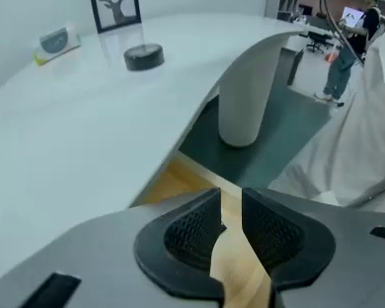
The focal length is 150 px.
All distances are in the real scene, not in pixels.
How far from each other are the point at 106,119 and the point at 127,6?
49.9cm

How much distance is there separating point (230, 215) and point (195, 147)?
796 millimetres

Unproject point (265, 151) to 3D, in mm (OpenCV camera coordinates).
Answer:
(503, -1, 971)

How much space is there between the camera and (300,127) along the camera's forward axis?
1030 mm

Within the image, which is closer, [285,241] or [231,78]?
[285,241]

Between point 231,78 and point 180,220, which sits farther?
point 231,78

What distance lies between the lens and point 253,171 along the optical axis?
92.0 centimetres

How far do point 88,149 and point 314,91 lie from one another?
6.590ft

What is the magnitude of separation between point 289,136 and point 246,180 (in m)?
0.515

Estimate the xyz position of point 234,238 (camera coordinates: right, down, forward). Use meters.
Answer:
(0.070, 0.158, 0.262)

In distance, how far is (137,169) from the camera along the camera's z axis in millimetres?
91

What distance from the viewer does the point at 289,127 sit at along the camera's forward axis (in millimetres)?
1044

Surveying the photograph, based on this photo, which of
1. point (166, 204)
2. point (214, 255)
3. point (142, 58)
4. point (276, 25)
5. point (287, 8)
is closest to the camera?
point (166, 204)

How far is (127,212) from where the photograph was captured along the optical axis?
3.13 inches

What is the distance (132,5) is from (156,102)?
50.5cm

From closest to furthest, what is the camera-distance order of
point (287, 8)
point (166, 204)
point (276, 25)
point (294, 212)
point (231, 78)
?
point (294, 212), point (166, 204), point (276, 25), point (231, 78), point (287, 8)

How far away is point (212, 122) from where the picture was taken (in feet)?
3.745

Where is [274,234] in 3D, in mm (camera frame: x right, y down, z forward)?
(41, 46, 71)

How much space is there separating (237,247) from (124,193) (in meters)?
0.253

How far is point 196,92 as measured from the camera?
0.416 ft

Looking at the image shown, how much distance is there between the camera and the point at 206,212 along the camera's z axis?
0.098m

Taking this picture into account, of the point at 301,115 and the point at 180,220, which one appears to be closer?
the point at 180,220

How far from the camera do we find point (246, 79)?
54.0cm
